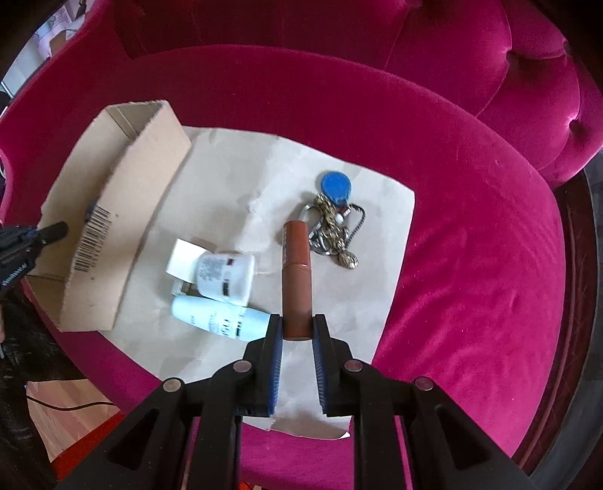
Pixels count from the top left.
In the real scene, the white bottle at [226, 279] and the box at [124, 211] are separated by 0.107 meters, point to point.
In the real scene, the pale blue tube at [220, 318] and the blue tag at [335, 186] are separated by 0.145 meters, point to point.
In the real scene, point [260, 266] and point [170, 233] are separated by 0.095 meters, point to point.
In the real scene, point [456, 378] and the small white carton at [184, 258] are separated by 0.276 meters, point to point.
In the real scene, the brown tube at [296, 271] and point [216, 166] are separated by 0.149 meters, point to point.
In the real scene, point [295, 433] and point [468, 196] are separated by 0.294 meters, point to point.
